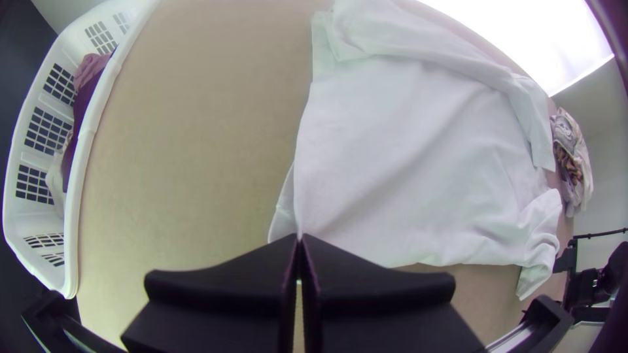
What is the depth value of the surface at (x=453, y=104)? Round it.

24cm

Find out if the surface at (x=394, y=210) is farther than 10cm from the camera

Yes

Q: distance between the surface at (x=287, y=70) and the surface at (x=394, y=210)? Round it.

19cm

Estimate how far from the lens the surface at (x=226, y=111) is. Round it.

21cm

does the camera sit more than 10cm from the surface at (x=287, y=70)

Yes

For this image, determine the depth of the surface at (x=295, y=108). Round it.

22cm

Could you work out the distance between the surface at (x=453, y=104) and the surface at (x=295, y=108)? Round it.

21cm

